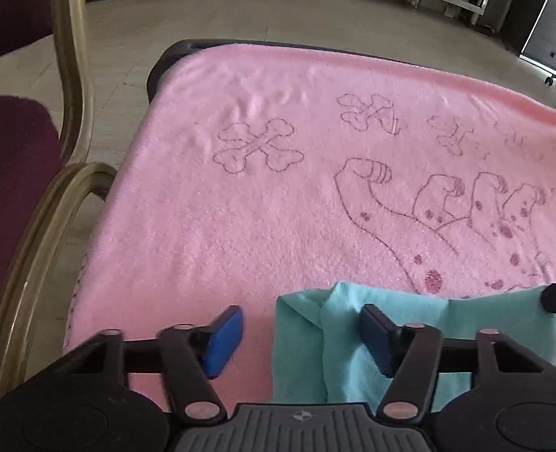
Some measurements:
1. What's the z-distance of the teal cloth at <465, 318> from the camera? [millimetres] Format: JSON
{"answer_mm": 158}
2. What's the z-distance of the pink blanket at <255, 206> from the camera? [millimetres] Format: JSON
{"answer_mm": 219}
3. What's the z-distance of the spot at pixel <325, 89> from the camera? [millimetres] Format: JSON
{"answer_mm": 308}
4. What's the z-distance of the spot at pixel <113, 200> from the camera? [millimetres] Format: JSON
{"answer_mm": 213}
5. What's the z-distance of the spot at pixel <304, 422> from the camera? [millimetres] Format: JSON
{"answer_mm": 57}
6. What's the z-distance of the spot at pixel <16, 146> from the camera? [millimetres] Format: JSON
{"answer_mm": 182}
